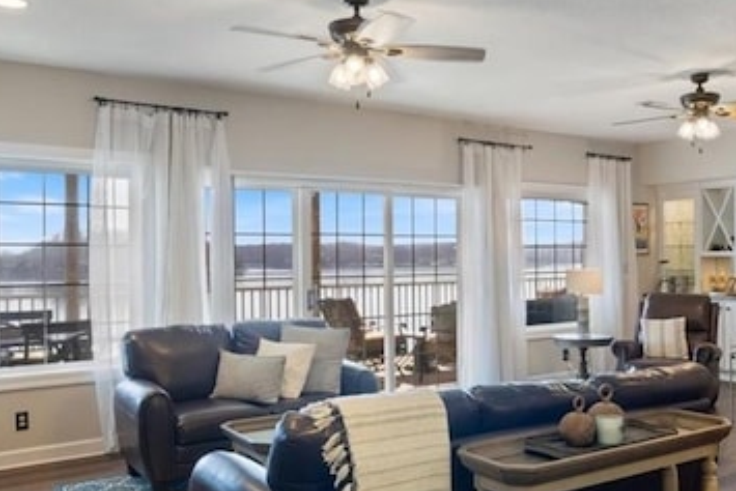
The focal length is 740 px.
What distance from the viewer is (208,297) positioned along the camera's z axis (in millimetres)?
5753

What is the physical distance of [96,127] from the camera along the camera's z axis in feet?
17.9

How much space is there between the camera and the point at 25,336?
215 inches

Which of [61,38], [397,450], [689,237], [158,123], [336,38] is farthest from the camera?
[689,237]

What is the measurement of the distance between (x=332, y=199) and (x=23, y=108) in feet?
7.94

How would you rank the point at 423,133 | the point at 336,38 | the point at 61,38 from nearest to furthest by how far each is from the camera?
the point at 336,38, the point at 61,38, the point at 423,133

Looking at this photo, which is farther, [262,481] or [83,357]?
[83,357]

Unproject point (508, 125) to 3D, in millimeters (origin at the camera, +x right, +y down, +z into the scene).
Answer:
(1432, -1207, 7362)

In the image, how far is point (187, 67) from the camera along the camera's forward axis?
526 cm

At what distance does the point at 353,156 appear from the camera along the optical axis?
6.51m

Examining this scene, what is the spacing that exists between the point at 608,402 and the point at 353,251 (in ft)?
14.0

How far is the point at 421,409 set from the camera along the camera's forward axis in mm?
2382

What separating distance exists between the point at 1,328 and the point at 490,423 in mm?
4093

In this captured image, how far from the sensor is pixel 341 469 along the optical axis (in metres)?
2.20

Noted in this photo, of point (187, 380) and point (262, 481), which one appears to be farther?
point (187, 380)

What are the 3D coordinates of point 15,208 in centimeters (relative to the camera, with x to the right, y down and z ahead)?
(-244, -25, 548)

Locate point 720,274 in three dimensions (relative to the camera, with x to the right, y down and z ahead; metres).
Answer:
(3.95, 0.32, 7.87)

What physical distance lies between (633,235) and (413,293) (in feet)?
9.42

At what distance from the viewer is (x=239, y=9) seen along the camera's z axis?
3.99 metres

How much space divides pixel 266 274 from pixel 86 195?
1.46 metres

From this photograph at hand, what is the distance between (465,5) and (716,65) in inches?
82.5

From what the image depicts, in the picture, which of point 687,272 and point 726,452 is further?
point 687,272

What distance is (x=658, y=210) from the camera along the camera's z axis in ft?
27.7
